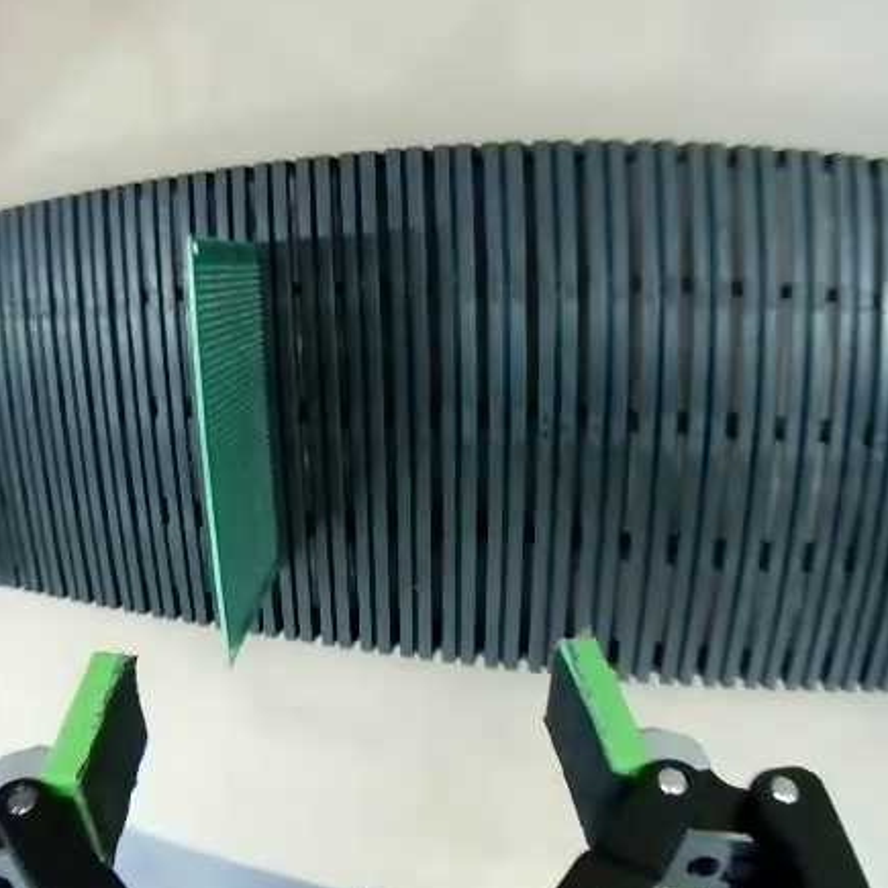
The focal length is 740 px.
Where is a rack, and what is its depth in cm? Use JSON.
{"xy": [617, 407], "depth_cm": 21.9}
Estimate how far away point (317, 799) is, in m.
0.321
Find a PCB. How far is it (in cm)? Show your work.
Pixel: (233, 448)
Edge pixels: (220, 241), (248, 632)
Size in pixels = √((248 - 220)² + (632 - 241)²) = 392 px
Real size ≈ 12.0 cm
Distance = focal length × real size / size in pixels = 740 × 12.0 / 392 = 22.7 cm
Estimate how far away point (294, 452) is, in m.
0.262
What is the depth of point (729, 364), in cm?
20.4
